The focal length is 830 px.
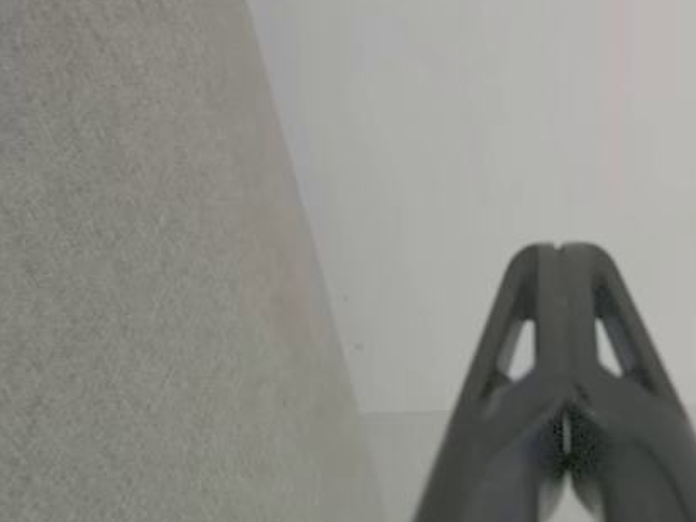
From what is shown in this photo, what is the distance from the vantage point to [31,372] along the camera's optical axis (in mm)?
251

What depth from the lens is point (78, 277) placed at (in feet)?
0.883

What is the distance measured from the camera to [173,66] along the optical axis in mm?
329

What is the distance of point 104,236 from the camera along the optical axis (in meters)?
0.281

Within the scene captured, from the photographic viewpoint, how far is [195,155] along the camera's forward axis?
0.346m

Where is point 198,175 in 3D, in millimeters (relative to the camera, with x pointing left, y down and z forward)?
(57, -35, 349)

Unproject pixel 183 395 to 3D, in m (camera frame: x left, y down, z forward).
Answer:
(0.057, 0.047, 0.333)

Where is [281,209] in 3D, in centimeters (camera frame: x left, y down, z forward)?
(3.3, -2.8, 45.1)

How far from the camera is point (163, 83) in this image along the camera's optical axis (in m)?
0.320

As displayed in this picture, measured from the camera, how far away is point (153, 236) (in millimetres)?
312

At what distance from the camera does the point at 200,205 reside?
34.8cm

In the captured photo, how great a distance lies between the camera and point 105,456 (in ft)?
0.936
